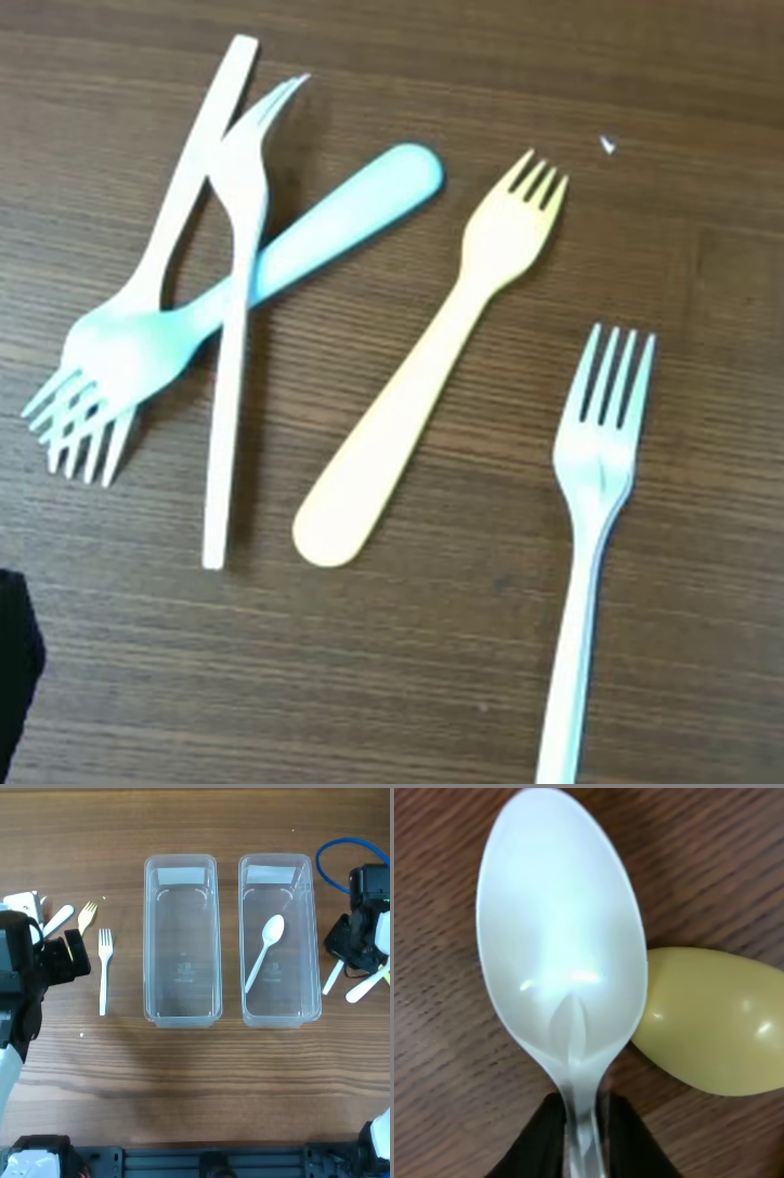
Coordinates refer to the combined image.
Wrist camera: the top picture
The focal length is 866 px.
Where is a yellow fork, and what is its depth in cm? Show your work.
Position in the image: (436, 384)
Edge pixels: (308, 559), (550, 163)
Size in pixels = √((550 - 308)² + (559 - 163)²) = 464 px
Actual size ≈ 15.9 cm
Depth = focal length · actual size / size in pixels = 866 · 15.9 / 464 = 29.7 cm
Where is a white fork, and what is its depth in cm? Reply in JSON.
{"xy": [588, 522], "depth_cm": 27.2}
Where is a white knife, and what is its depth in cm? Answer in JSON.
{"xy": [224, 452], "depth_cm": 26.6}
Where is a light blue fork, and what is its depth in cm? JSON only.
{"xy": [344, 213], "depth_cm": 29.4}
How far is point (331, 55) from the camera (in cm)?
32.3
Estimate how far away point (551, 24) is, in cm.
33.6
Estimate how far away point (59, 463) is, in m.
0.266
